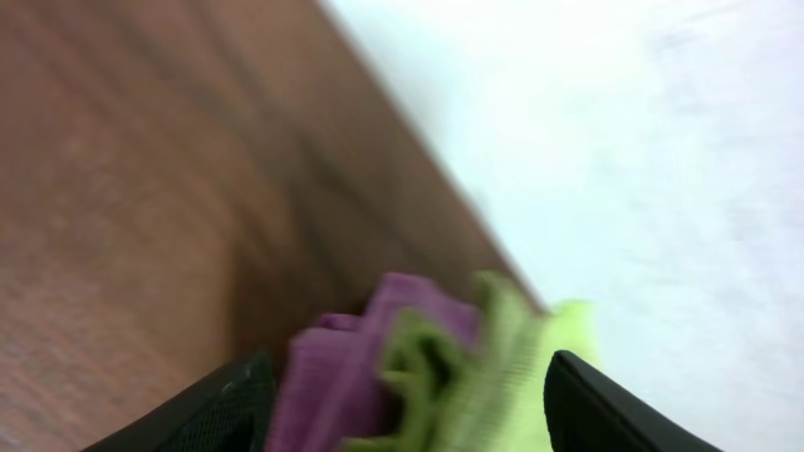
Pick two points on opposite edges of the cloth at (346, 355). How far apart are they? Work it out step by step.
True size: about 5.3 cm
Edge pixels: (315, 325), (398, 406)
Size in the image = sqrt((398 - 315)^2 + (406 - 325)^2) = 116 px
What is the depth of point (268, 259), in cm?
21.1
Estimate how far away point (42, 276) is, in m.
0.156
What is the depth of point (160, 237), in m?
0.183
